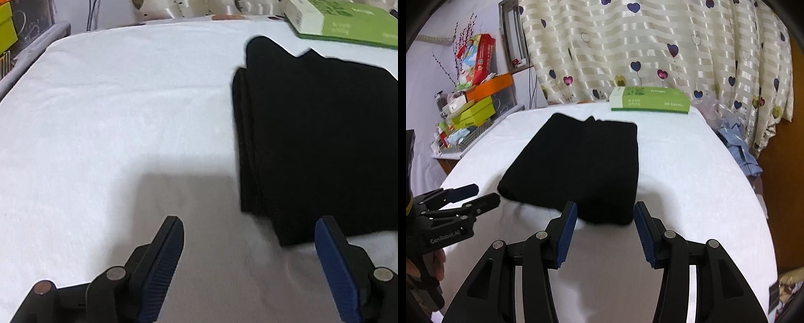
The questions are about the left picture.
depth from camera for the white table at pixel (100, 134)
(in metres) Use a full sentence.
Seen from the camera, the white table at pixel (100, 134) lies at a depth of 0.254 m.
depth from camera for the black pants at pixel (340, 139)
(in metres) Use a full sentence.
Seen from the camera, the black pants at pixel (340, 139) lies at a depth of 0.167 m.
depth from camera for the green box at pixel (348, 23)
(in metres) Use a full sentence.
Seen from the camera, the green box at pixel (348, 23) lies at a depth of 0.348 m.
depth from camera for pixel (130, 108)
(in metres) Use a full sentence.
Seen from the camera, pixel (130, 108) lies at a depth of 0.279 m.
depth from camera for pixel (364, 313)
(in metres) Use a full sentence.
Seen from the camera, pixel (364, 313) lies at a depth of 0.055 m.
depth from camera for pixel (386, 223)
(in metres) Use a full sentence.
Seen from the camera, pixel (386, 223) lies at a depth of 0.129 m.
